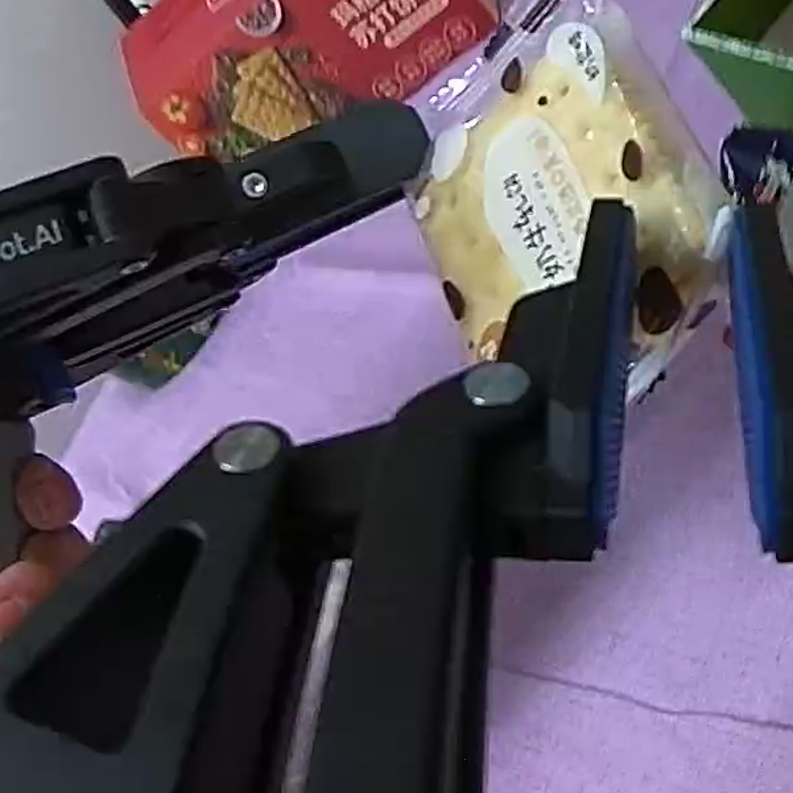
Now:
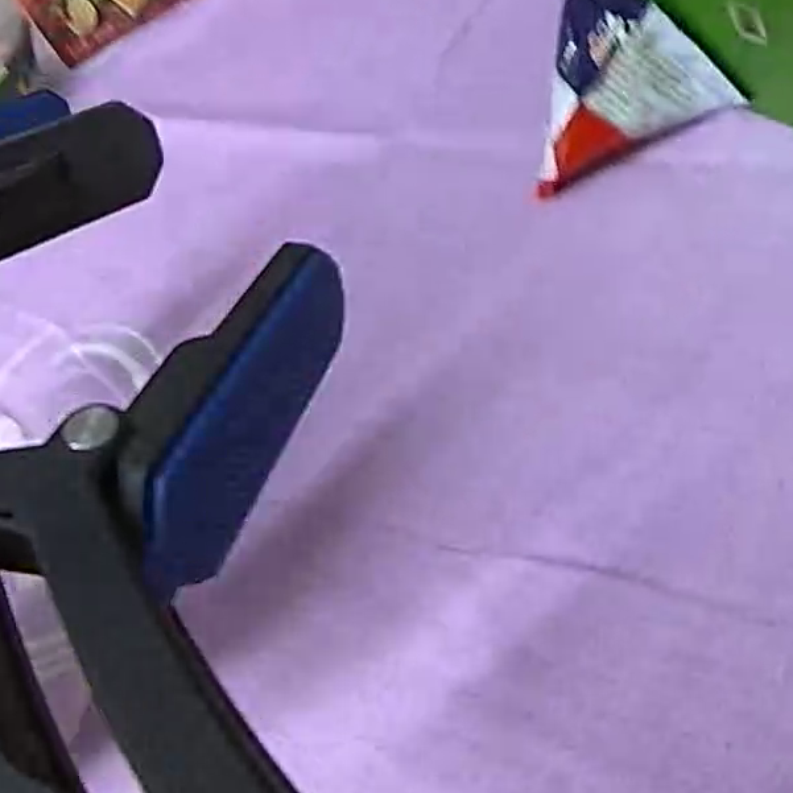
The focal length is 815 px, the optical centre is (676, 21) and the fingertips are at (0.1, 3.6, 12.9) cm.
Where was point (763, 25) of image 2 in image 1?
out of view
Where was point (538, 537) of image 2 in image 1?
[745, 699]
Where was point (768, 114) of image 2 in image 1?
out of view
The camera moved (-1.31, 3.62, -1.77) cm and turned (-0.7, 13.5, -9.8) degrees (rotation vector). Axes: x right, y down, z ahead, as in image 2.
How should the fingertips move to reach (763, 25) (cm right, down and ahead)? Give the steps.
Match in image 1: out of view, so can't triangulate
Estimated depth: about 20.8 cm
Right of the camera = (x - centre x) * depth / focal length = (763 - 676) * 20.8 / 815 = 2.2 cm
Down from the camera = (y - centre y) * depth / focal length = (25 - 21) * 20.8 / 815 = 0.1 cm
Offset = (right, down, depth) - fingertips = (2.2, 0.1, 20.8) - (0.1, 3.6, 12.9) = (2.1, -3.5, 7.9) cm
Between the fingers? no
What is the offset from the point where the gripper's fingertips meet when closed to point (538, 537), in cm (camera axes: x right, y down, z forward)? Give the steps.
Match in image 1: (745, 699)
Lens distortion: too large to triangulate
Estimated depth: about 15.5 cm
Right of the camera: about -3.1 cm
Down from the camera: about 11.6 cm
Offset = (right, down, depth) - fingertips = (-3.1, 11.6, 15.5) - (0.1, 3.6, 12.9) = (-3.2, 8.0, 2.6) cm
Between the fingers? no
